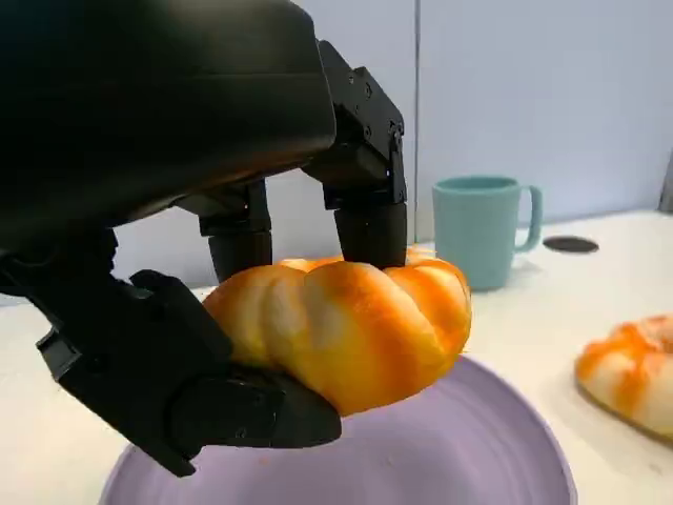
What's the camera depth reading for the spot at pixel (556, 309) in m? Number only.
0.299
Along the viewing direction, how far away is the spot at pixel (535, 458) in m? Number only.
0.167
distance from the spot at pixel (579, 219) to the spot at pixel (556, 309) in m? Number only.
0.218
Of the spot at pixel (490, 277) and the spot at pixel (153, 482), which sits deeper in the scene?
spot at pixel (490, 277)
